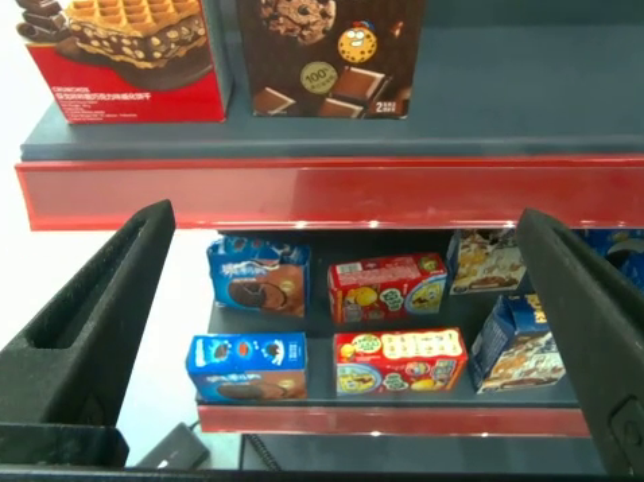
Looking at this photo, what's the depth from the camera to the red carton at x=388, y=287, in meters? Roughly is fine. 0.56
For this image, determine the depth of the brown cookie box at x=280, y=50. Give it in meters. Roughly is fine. 0.22
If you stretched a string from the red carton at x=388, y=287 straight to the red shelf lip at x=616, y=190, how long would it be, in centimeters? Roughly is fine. 35
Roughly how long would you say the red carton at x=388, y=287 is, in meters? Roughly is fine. 0.15
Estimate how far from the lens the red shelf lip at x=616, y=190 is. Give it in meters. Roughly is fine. 0.23
